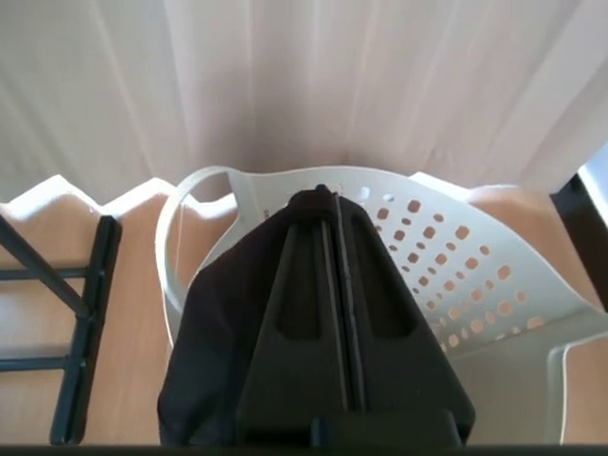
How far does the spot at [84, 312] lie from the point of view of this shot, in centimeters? roughly 68.0cm
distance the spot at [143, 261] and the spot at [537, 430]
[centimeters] roughly 68.1cm
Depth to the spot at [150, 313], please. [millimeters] roughly 739mm
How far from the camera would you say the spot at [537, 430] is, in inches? roughly 16.2in
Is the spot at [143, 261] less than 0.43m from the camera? nope
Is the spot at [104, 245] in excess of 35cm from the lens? yep
